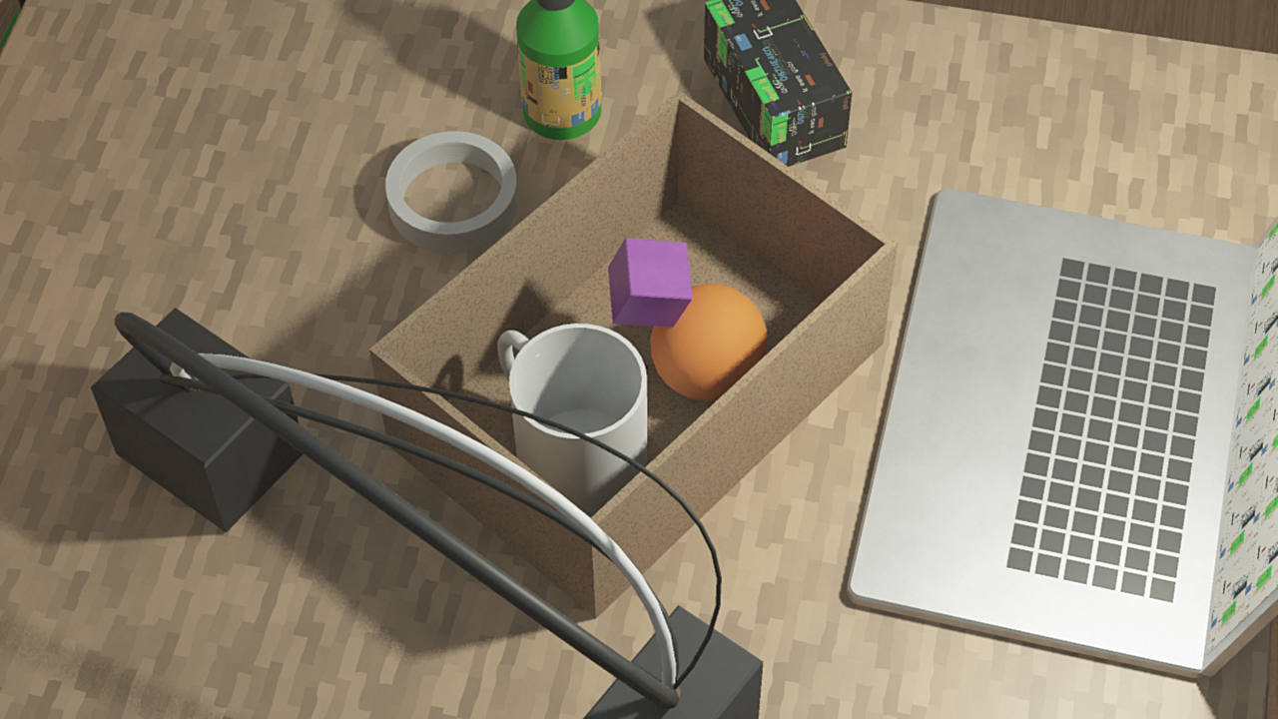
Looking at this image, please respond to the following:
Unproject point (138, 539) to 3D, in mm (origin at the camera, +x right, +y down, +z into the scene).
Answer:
(-341, 123, 1539)

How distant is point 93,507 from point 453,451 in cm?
26.3

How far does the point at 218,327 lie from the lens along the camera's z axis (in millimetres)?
1637

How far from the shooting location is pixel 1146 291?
1632mm

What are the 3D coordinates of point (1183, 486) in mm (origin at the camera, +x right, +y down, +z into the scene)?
(371, 87, 1541)

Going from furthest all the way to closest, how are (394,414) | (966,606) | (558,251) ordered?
(558,251), (966,606), (394,414)

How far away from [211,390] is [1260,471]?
678mm

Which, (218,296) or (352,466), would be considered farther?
(218,296)

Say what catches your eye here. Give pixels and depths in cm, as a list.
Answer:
- cube [649,283]: 150.1 cm
- laptop [1081,438]: 156.4 cm

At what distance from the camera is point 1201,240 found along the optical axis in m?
1.66

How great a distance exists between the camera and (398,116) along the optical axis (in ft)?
5.73

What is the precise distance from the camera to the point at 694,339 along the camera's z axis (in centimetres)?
153.4

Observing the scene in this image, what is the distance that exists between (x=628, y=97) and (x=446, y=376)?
0.31 meters

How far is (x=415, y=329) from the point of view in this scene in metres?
1.50

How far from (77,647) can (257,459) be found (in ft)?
0.56

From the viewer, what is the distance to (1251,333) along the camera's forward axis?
5.222ft

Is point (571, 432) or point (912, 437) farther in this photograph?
point (912, 437)

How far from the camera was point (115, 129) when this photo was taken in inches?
68.53
